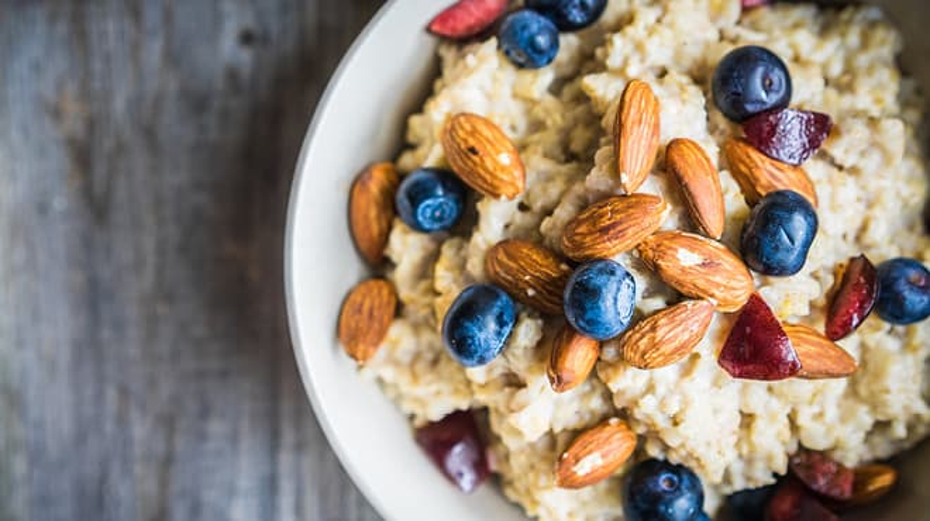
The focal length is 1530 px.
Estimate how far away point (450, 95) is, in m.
0.31
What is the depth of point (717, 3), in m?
0.31
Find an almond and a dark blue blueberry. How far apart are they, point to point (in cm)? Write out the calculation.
Almond: pixel (699, 268), depth ≈ 28.5 cm
Dark blue blueberry: pixel (778, 234), depth ≈ 28.3 cm
Offset across the image ≈ 1.6 cm
Depth offset = 28.5 - 28.3 = 0.2 cm
Total distance = √(offset across the image² + depth offset²) = √(1.6² + 0.2²) = 1.6 cm
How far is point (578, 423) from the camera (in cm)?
30.5
